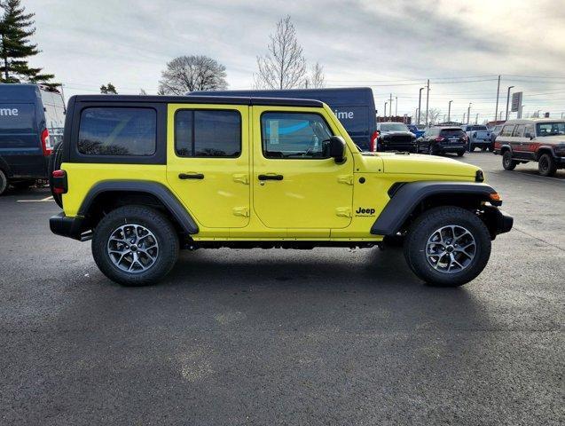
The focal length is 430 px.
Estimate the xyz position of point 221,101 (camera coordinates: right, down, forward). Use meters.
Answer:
(-0.63, -1.15, 4.46)

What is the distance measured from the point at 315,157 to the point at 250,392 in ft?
8.29

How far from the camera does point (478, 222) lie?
446 cm

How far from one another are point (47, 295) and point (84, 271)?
809 millimetres

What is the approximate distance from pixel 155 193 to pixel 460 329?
10.1 ft

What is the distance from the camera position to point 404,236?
5.22m

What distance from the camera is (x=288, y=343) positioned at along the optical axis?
3.34 meters

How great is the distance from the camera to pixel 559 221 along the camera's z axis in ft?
25.9

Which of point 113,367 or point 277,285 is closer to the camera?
point 113,367

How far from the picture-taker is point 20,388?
2746mm

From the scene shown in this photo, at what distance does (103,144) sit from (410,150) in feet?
61.1

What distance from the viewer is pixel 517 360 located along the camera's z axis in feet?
10.1

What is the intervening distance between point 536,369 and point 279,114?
3139 mm

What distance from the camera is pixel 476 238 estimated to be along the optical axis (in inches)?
176

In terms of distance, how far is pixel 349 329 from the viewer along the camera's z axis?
356 cm

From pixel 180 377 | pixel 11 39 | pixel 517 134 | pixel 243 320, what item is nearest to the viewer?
pixel 180 377

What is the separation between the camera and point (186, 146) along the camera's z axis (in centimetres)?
446

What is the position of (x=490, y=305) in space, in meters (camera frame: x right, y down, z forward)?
(1.95, 0.87, 4.06)

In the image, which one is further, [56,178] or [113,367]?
[56,178]

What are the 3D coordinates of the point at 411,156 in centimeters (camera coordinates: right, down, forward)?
(149, -65, 500)

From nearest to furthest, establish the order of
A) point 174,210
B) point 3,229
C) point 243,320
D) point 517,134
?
point 243,320 → point 174,210 → point 3,229 → point 517,134

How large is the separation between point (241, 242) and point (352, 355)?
1.92 metres
